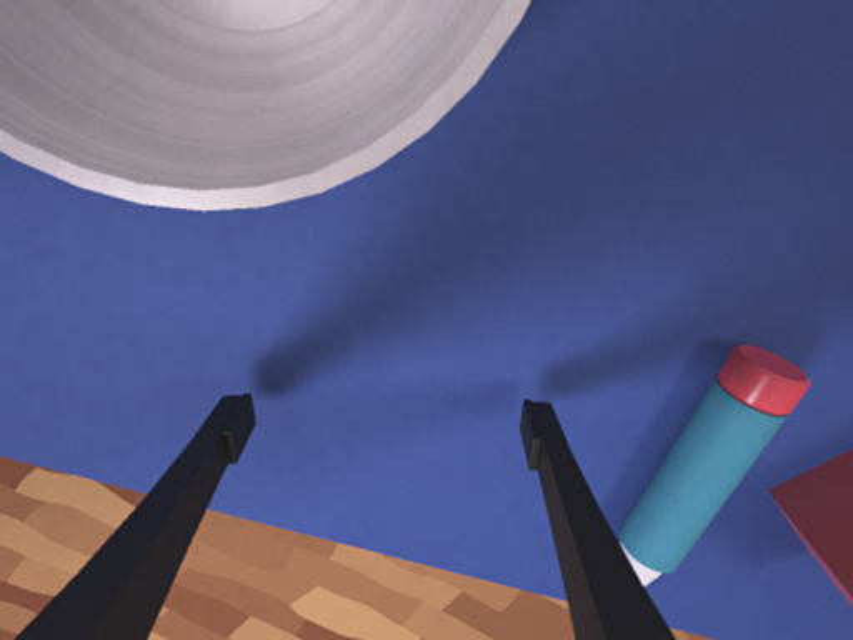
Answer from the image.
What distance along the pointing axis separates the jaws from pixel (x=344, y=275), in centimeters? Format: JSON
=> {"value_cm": 0.8}
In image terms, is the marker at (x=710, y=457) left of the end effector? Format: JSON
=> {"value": false}
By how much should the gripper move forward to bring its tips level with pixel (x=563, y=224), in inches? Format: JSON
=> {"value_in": 0.4}
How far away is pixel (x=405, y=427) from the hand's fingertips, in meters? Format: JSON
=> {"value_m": 0.015}
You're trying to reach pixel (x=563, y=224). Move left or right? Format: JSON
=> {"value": "right"}
